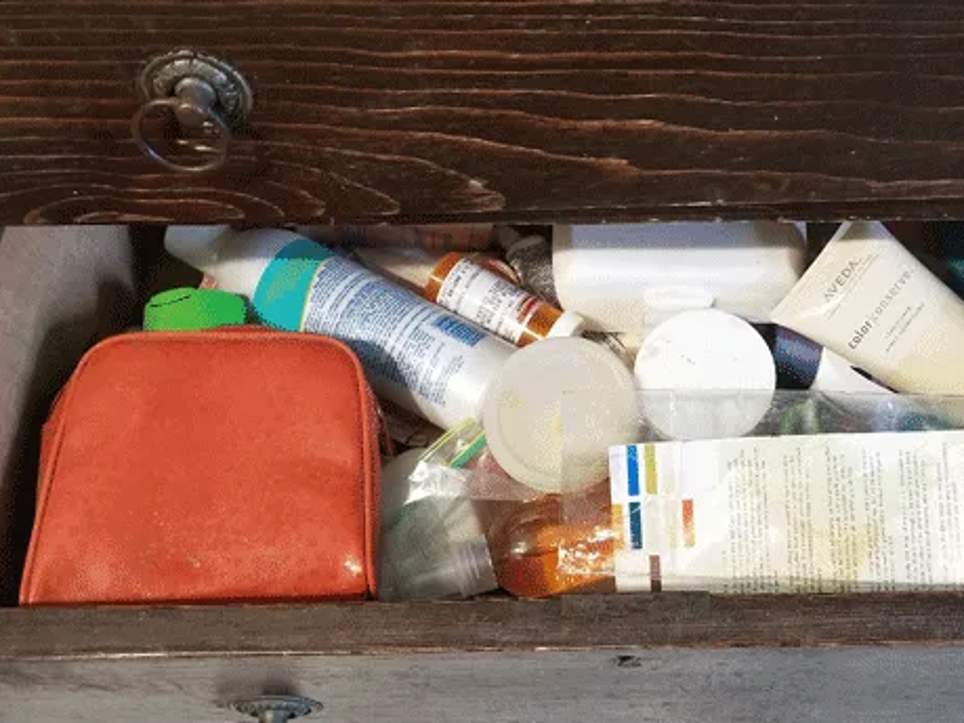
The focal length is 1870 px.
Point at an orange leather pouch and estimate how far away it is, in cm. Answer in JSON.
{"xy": [208, 471], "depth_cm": 76.9}
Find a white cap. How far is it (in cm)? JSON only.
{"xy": [559, 412], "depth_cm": 82.4}
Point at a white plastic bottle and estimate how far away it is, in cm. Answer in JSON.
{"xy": [355, 318], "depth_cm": 86.4}
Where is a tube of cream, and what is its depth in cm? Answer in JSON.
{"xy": [906, 322], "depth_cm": 84.6}
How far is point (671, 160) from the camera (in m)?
0.735
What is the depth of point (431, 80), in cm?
70.4
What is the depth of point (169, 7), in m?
0.677
